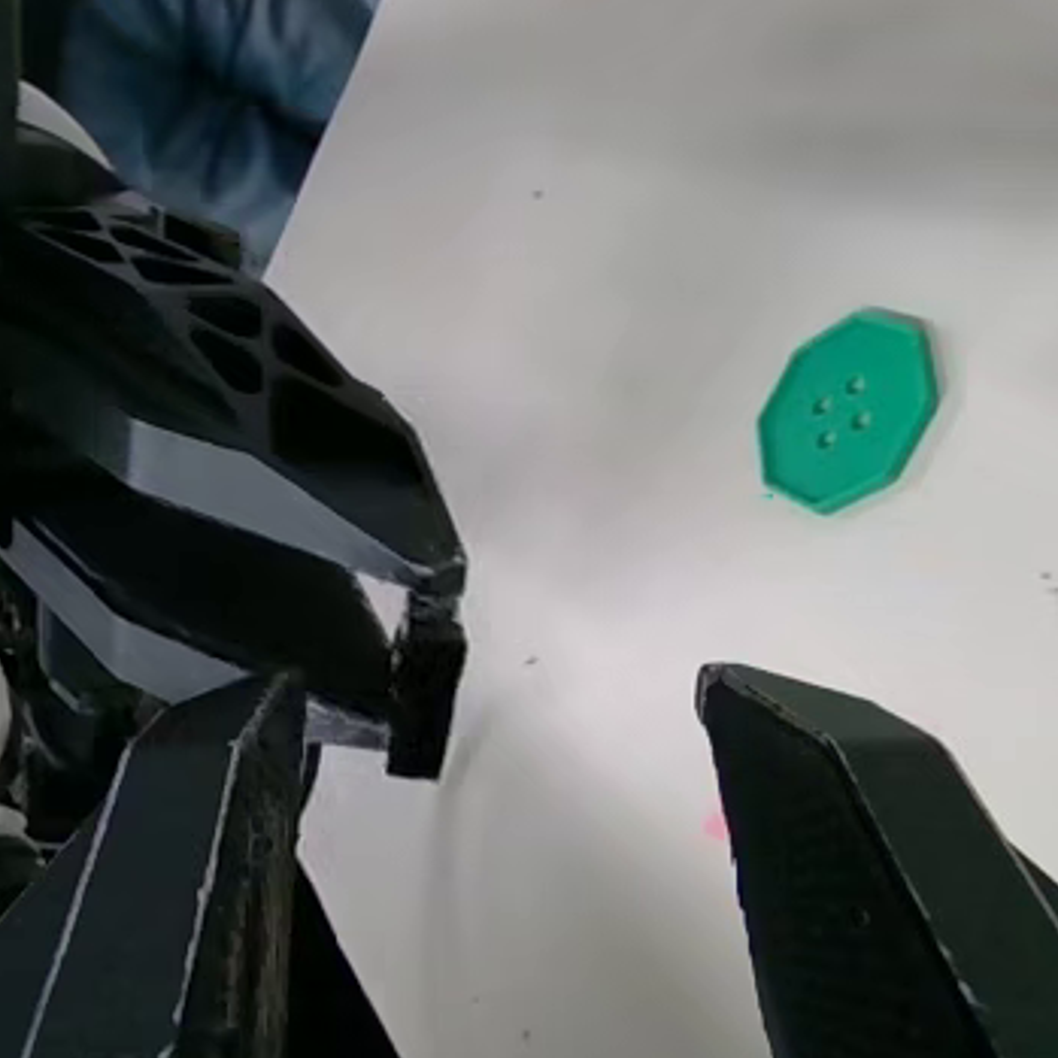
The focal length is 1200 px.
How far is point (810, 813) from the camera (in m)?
0.077
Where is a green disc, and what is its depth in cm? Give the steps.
Location: (850, 404)
Edges: (797, 502), (901, 317)
Span in pixels = √((901 − 797)² + (502 − 317)²) = 212 px
Actual span ≈ 4.4 cm
Depth = focal length × actual span / span in pixels = 1200 × 4.4 / 212 = 24.9 cm
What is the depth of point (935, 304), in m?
0.250
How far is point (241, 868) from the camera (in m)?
0.070
